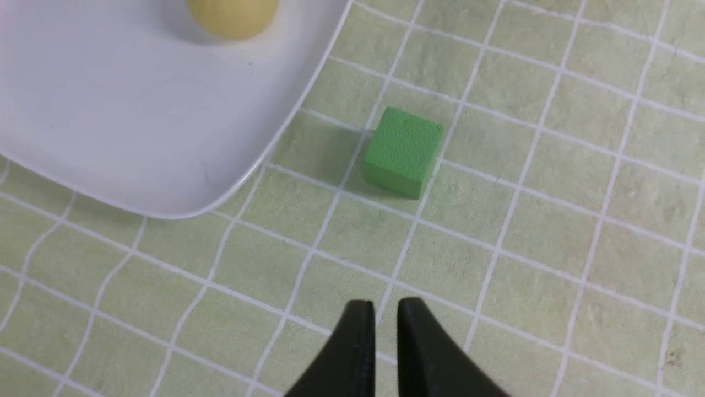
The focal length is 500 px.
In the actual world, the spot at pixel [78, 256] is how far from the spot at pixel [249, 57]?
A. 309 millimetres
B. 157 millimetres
B. 157 millimetres

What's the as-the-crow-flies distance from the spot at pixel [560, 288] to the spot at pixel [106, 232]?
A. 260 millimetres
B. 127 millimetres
A. 260 millimetres

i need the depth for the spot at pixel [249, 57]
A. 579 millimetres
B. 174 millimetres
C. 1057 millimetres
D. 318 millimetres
D. 318 millimetres

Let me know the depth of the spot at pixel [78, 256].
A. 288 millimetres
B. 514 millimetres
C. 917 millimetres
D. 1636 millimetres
A. 288 millimetres

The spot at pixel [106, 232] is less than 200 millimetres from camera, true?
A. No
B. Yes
A. No

